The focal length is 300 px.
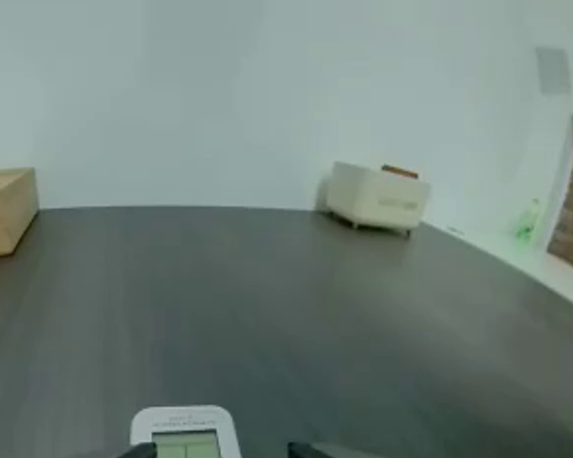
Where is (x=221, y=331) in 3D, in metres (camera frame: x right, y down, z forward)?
(-0.050, 0.080, 0.218)

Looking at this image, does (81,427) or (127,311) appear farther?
(127,311)

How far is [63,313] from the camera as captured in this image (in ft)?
0.624

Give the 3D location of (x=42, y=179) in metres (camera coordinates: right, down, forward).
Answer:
(-0.436, -0.116, 0.440)

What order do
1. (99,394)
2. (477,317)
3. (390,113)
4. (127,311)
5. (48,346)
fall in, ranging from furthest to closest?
(390,113)
(477,317)
(127,311)
(48,346)
(99,394)

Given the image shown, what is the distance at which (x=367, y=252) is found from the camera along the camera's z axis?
519mm

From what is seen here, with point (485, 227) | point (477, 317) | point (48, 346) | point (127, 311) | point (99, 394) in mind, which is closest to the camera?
point (99, 394)

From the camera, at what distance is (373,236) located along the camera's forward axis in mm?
642

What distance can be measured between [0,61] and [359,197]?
2.362 ft

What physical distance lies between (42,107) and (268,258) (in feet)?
1.553

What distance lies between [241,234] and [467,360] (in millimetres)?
351

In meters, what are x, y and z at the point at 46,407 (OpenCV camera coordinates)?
(-0.129, 0.093, 0.106)

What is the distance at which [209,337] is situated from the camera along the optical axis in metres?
0.207

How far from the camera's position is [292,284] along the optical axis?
1.087 ft

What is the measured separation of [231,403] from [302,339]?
0.307 feet

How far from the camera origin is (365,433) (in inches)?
5.86

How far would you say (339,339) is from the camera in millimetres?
243

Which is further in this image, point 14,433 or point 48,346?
point 48,346

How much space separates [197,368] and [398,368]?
158mm

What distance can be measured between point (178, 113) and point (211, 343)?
1.614 ft

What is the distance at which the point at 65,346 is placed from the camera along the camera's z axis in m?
0.156

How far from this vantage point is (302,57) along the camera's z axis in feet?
2.118

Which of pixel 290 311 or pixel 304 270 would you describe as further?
pixel 304 270
